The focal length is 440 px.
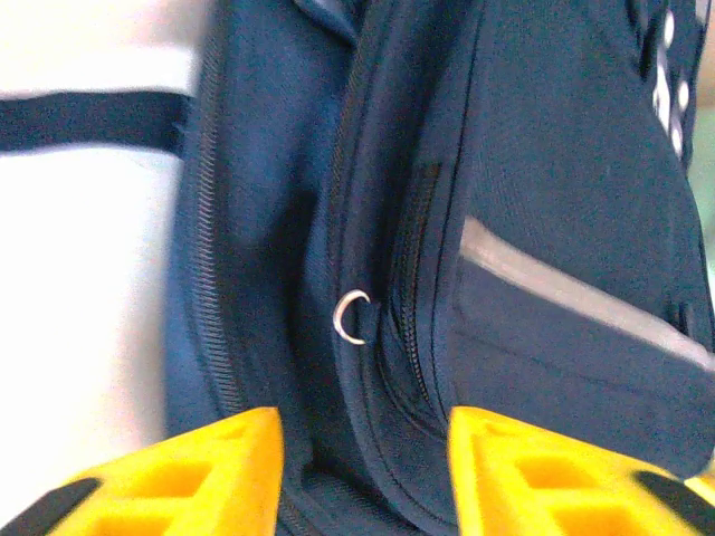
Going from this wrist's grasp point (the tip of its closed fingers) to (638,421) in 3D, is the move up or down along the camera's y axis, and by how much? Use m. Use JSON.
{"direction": "down", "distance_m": 0.046}

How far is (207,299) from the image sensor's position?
0.360ft

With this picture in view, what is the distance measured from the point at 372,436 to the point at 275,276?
2.09 inches

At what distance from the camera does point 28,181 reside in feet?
0.41

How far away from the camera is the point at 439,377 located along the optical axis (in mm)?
129

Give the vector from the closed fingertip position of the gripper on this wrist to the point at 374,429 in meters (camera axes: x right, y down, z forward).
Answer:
(0.003, 0.011, 0.031)

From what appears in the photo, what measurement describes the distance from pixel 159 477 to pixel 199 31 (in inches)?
5.54

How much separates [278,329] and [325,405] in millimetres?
25

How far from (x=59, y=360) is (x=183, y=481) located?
91 millimetres

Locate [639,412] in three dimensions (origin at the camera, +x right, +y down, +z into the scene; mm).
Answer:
(148, 76, 228)

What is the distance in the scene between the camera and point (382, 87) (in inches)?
4.56

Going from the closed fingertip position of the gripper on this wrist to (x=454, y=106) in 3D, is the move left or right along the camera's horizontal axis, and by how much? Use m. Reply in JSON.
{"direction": "right", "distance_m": 0.028}

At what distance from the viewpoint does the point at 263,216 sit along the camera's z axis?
0.407ft

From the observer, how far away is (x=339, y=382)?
119 millimetres

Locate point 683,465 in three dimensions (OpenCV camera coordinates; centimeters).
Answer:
(18.3, 11.2, 24.5)

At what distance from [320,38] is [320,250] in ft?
0.23

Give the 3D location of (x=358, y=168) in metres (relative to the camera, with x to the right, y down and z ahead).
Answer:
(0.000, -0.026, 0.114)

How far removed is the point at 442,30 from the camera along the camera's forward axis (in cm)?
13.5

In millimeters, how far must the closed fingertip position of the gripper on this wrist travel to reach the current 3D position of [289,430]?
38

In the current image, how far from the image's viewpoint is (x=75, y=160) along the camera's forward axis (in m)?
0.13

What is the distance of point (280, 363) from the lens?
124mm

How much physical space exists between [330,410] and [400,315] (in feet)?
0.11
